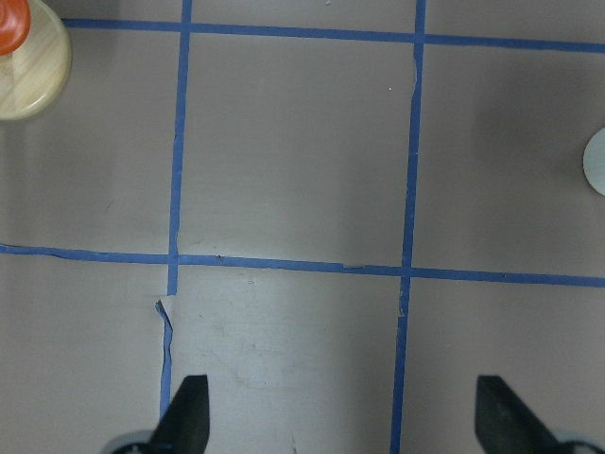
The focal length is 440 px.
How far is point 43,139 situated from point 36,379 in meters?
0.251

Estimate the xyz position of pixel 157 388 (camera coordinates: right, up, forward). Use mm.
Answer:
(-153, -166, 455)

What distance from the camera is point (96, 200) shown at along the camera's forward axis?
45.4 centimetres

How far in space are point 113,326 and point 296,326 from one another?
0.622ft

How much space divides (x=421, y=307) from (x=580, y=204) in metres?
0.194

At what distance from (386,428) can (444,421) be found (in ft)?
0.199

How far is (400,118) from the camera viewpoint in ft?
1.471

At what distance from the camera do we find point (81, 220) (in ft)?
1.491

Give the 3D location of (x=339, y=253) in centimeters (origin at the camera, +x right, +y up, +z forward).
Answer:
(3.6, -2.5, 45.1)

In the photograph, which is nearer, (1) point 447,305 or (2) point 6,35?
(2) point 6,35

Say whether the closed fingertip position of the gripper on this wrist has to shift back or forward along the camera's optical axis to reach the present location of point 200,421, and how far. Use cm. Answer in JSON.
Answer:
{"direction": "back", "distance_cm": 2.4}

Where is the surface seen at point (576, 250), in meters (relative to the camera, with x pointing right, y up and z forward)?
(0.277, -0.022, 0.447)

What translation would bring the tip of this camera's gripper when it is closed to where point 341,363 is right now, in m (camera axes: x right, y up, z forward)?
(0.025, -0.082, 0.292)

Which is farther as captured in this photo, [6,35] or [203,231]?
[203,231]

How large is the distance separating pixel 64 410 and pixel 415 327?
1.232ft

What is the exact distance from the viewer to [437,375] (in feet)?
1.479

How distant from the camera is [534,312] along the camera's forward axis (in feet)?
1.472

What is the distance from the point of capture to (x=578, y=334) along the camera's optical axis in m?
0.448

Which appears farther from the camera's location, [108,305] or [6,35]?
[108,305]

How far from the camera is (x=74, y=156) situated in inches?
17.87

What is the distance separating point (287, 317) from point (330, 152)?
175 millimetres

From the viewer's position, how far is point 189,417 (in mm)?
124

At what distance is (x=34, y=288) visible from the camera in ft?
1.496

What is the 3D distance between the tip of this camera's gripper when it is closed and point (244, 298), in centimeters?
30.3

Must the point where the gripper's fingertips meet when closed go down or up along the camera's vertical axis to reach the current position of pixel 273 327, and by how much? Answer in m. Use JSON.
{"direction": "down", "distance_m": 0.045}
